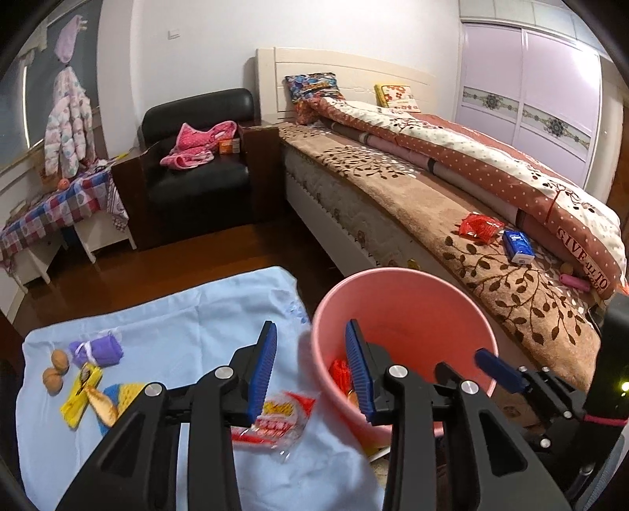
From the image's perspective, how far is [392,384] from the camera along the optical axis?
2.80 inches

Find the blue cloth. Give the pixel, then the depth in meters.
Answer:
(177, 314), 0.283 meters

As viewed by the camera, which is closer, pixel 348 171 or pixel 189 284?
pixel 348 171

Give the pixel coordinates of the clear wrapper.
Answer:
(275,424)

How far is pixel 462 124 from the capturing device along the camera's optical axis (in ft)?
7.031

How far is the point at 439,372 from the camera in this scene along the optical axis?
154mm

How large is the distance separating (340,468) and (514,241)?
1.584 feet

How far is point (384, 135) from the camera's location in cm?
83.7

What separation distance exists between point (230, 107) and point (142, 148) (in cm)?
65.0

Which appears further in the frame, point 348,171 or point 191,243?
point 191,243

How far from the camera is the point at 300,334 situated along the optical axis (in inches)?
11.03

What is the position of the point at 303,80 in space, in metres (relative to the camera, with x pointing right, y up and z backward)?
(-0.067, 1.318, -1.342)

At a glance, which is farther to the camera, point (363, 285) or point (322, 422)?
point (363, 285)

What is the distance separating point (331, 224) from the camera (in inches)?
35.57

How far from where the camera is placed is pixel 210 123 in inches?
50.88

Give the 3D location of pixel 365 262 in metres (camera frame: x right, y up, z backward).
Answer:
(0.164, 0.014, -0.745)

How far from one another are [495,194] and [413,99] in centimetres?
179.0

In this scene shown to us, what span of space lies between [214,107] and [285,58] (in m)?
0.638

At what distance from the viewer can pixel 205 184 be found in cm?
110.9
